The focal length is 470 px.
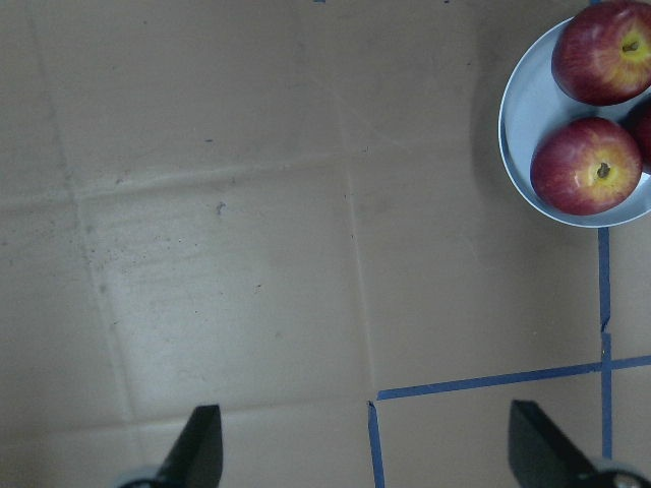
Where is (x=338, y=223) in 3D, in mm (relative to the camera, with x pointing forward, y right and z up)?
(441, 11, 21)

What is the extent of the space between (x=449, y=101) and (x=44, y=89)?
360 millimetres

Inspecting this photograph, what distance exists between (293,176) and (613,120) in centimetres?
28.4

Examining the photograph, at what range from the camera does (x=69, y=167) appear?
43.0cm

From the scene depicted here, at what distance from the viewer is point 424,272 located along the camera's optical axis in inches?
17.72

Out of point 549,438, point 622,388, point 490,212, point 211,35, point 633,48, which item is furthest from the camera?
point 622,388

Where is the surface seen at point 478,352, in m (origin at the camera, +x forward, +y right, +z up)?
(0.465, 0.149, -0.105)

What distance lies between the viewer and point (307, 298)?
45.4 centimetres

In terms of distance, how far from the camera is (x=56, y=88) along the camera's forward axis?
1.370ft

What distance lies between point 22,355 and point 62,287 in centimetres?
8.3

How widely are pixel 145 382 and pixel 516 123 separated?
1.405ft

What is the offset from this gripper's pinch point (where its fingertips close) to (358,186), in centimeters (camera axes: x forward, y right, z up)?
(27.5, 1.7, 11.2)

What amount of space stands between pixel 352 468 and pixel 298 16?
43.8 cm

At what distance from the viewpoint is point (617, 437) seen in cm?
48.4

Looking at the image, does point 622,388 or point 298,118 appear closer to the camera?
point 298,118

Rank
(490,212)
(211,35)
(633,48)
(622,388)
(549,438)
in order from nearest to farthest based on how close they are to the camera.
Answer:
(549,438) < (633,48) < (211,35) < (490,212) < (622,388)

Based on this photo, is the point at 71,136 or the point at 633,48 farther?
the point at 71,136

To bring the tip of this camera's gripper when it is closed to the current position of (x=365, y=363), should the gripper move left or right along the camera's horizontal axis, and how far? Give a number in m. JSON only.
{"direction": "right", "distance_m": 0.026}

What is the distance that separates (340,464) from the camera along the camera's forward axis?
19.12 inches

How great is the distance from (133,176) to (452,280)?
312 mm

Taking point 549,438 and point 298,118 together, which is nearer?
point 549,438

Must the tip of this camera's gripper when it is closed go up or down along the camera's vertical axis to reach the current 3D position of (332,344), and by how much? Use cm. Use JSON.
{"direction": "down", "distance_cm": 3.9}

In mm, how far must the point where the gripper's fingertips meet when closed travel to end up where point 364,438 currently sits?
351

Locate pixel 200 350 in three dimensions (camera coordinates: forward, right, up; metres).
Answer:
(0.462, -0.123, -0.103)

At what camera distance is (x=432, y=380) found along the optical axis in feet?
1.543

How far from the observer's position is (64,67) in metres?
0.414

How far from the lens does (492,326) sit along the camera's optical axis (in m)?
0.460
